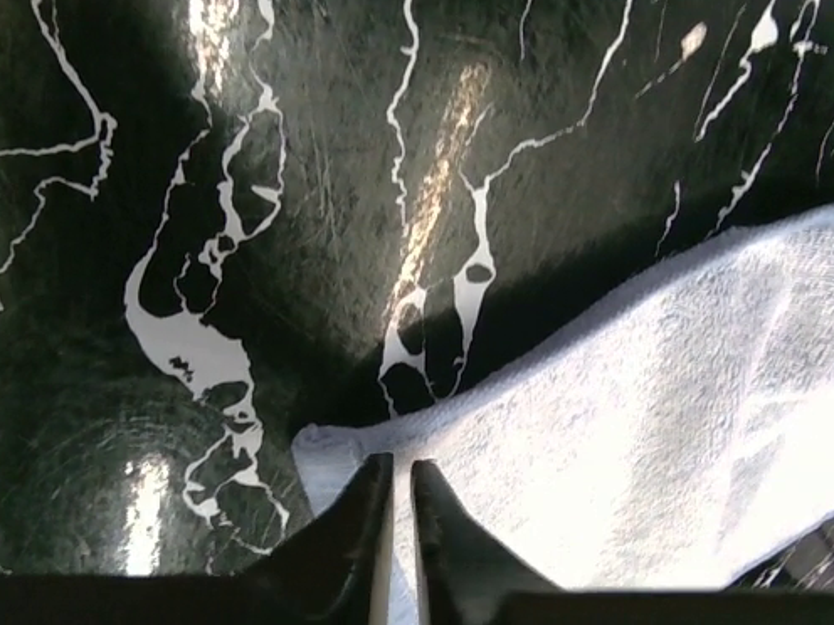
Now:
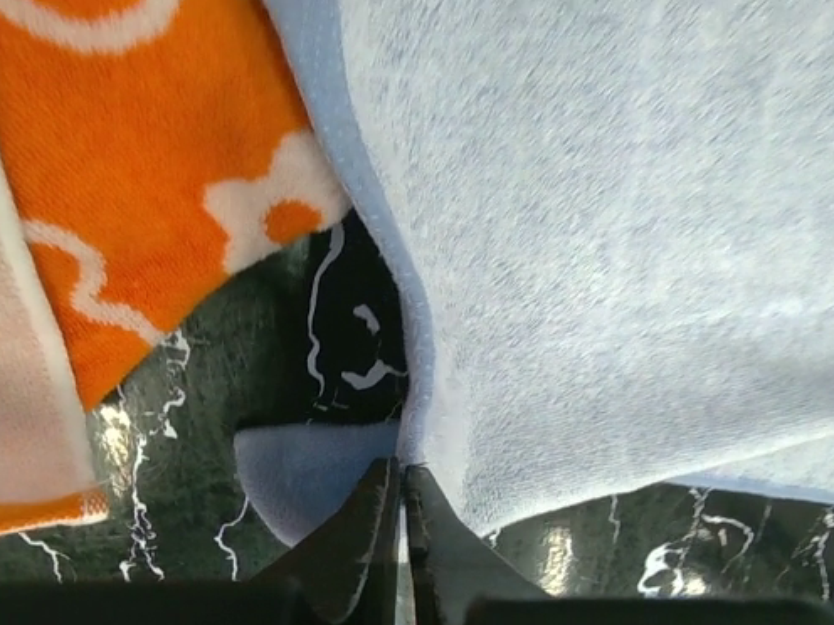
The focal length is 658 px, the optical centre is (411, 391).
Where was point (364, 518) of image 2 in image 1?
on the gripper
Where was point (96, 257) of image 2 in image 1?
out of view
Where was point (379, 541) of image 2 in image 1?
on the gripper
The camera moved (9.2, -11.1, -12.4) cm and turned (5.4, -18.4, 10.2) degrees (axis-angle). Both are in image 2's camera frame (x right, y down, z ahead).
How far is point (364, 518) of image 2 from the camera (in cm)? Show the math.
Same point in image 1: it moves with the camera, so can't triangulate
Depth by eye ≈ 10.3 cm
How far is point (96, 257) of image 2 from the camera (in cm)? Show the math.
Same point in image 1: out of view, so can't triangulate
Depth by eye ≈ 16.5 cm
